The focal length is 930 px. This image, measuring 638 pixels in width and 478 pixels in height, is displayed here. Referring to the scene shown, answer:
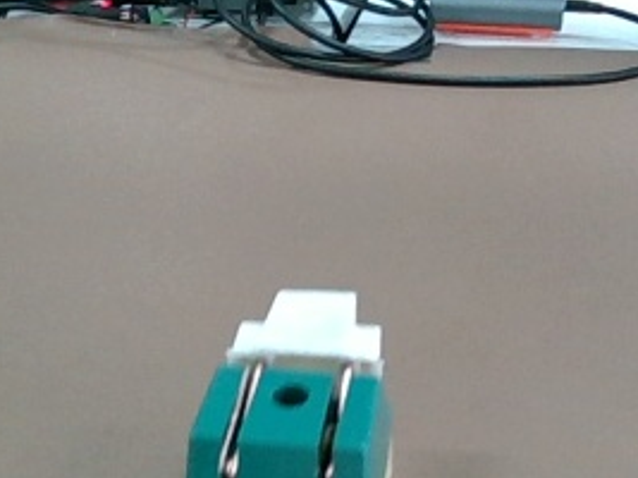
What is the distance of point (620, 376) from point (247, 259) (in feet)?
0.50

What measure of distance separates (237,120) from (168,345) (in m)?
0.20

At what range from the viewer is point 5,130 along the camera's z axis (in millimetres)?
495

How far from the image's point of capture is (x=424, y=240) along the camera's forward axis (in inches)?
15.07

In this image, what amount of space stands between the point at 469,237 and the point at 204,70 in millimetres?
251

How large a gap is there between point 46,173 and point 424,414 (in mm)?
243

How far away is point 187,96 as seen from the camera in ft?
1.75

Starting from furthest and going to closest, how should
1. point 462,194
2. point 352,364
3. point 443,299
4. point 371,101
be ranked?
1. point 371,101
2. point 462,194
3. point 443,299
4. point 352,364

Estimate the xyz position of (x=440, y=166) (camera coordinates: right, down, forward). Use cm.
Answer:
(5.9, -3.5, 44.7)

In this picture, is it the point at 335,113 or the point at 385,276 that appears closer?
the point at 385,276

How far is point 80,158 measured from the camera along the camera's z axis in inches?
18.10

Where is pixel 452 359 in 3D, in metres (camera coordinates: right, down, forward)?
(0.045, 0.041, 0.310)

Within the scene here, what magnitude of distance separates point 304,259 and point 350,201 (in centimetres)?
5.4

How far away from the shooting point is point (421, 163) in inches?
17.71

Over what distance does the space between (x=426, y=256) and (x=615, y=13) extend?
35.7cm

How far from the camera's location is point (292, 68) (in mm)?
574

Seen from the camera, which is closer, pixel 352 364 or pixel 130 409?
pixel 352 364

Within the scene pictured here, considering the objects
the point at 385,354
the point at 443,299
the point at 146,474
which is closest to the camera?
the point at 146,474

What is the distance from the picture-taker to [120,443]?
0.28 metres

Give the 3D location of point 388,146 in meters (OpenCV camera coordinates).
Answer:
(0.035, -0.047, 0.468)

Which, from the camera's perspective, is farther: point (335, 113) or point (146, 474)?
point (335, 113)

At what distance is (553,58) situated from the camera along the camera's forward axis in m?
0.58

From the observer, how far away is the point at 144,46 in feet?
2.02
